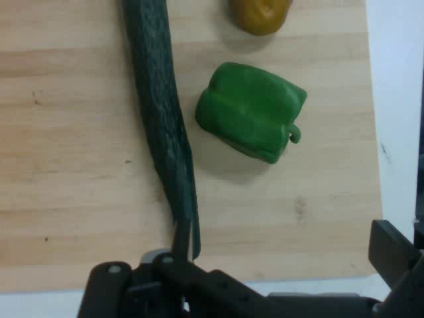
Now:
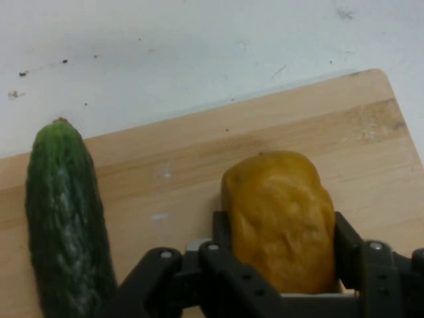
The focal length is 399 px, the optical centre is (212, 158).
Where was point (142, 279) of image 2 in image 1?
on the gripper
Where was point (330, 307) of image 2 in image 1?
on the gripper
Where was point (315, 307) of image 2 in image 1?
on the gripper
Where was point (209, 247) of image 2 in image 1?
on the gripper
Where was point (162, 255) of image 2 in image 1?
on the gripper
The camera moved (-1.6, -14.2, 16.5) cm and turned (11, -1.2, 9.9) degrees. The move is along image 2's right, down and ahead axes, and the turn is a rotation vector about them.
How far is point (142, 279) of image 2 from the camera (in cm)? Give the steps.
In image 1: it moves with the camera, so can't triangulate
Estimated depth ≈ 11.7 cm
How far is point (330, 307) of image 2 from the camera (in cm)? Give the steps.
In image 1: it moves with the camera, so can't triangulate
Estimated depth ≈ 11.0 cm
